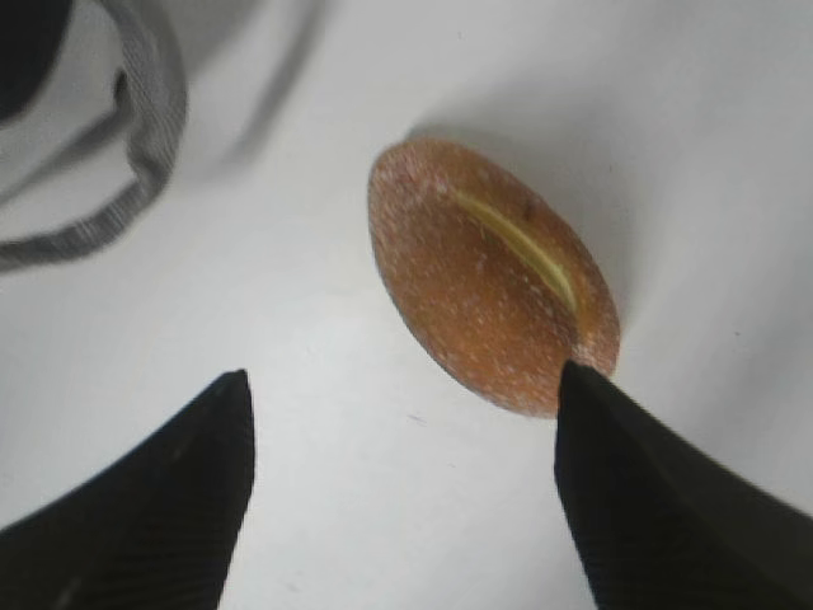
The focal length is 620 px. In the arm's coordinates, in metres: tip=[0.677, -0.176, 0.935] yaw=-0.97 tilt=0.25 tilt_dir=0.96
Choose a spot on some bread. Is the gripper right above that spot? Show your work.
Bread: at (494, 273)
Where the gripper would land: (421, 311)
Gap right in the image ≈ 0.023 m
Gap up in the image ≈ 0.014 m
Image right, in the arm's axes = (cos(yaw), sin(yaw)) = (cos(-0.97), sin(-0.97)) = (0.565, -0.825)
Image up, in the arm's axes = (-sin(yaw), cos(yaw)) = (0.825, 0.565)
Move = gap right * image right + gap up * image up = 0.023 * (0.565, -0.825) + 0.014 * (0.825, 0.565) = (0.025, -0.011) m
Target = tip + move = (0.677, -0.176) + (0.025, -0.011) = (0.702, -0.187) m
Distance to move = sqrt(0.025^2 + (-0.011)^2) = 0.027 m
Lined up (within 0.02 m)? 0.027 >= 0.02, so no
